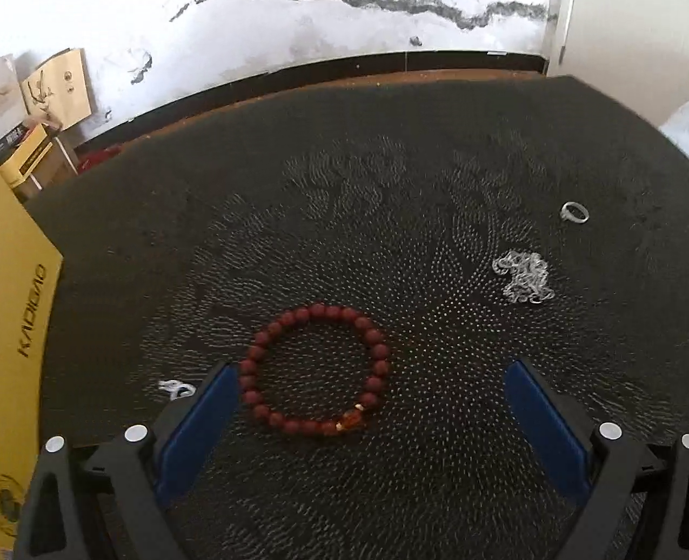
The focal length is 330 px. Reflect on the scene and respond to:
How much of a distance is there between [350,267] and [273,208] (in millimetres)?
69

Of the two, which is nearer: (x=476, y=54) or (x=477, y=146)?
(x=477, y=146)

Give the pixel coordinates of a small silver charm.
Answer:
[172,387]

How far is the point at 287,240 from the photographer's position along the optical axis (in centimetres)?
18.7

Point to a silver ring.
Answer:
(575, 212)

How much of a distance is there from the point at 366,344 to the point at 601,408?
0.393ft

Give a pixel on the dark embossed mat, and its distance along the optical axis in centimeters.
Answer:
[421,188], 20.0 centimeters

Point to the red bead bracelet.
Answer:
(314,370)

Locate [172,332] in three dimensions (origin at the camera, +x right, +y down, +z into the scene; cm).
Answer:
(-9.3, 2.9, 16.0)

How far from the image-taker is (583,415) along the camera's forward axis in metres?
0.066

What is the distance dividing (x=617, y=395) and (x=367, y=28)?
1506mm

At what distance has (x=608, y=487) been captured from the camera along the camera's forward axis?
0.134 feet

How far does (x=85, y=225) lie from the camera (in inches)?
8.86

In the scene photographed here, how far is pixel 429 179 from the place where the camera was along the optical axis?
0.672 feet

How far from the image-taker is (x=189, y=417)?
7.8 cm

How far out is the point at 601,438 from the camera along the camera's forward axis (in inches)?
2.18

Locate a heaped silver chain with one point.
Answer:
(523, 276)

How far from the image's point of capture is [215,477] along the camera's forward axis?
0.386 ft

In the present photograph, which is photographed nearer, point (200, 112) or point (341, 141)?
point (341, 141)

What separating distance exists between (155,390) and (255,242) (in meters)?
0.101

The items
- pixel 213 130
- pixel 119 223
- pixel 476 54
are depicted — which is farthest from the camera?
pixel 476 54

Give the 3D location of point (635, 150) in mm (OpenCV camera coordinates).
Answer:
(295, -131, 220)
